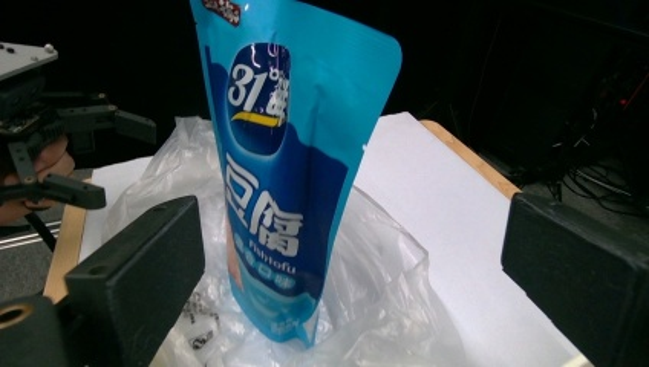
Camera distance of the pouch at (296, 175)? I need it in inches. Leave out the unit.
6.8
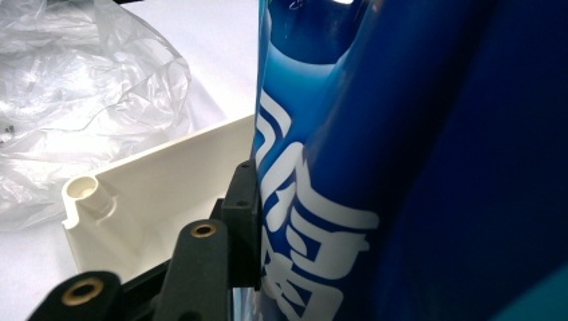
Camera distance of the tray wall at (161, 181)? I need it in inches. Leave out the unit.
8.3
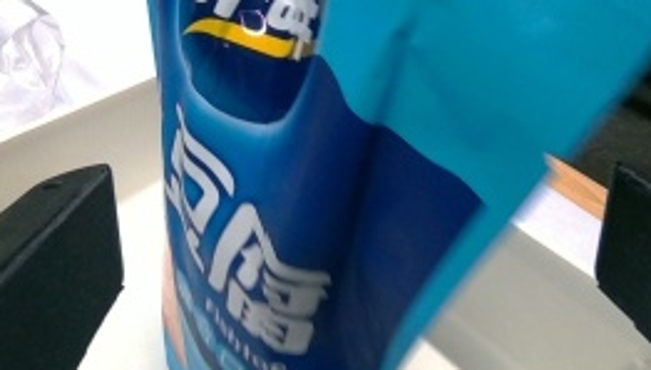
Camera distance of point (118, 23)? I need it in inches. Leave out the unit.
18.9
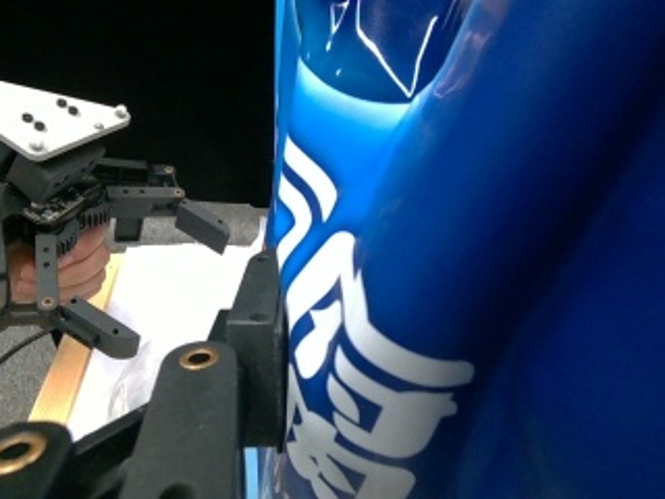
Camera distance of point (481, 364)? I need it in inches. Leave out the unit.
2.4
